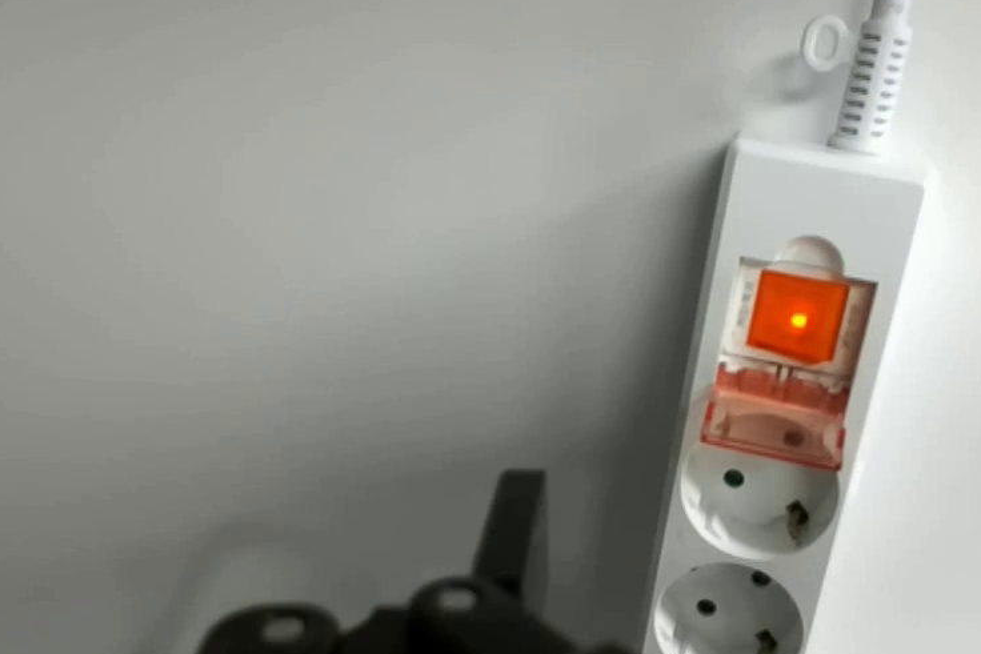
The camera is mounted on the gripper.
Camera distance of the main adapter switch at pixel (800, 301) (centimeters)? 23.4 cm
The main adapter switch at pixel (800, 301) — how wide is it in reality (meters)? 0.022 m
